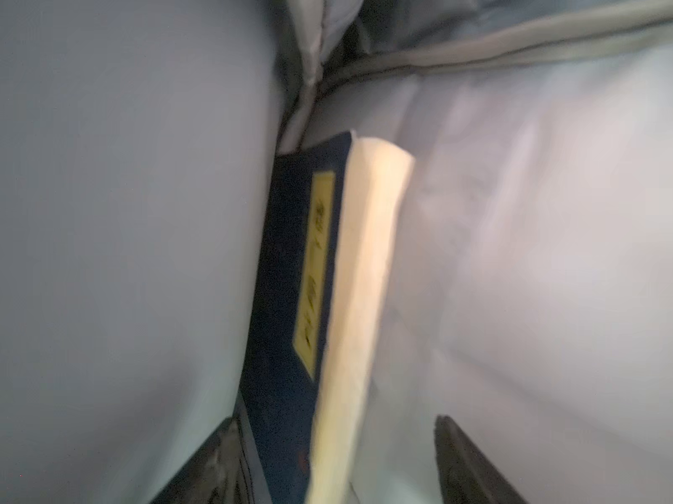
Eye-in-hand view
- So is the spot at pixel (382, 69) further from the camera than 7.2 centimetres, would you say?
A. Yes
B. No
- A
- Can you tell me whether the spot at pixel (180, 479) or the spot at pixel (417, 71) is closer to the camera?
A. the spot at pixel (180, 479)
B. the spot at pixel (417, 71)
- A
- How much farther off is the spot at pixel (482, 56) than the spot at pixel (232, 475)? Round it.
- 2 centimetres
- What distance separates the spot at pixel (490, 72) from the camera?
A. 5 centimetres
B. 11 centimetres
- B
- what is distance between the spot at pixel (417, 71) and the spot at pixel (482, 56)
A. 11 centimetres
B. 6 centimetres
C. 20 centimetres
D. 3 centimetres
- D
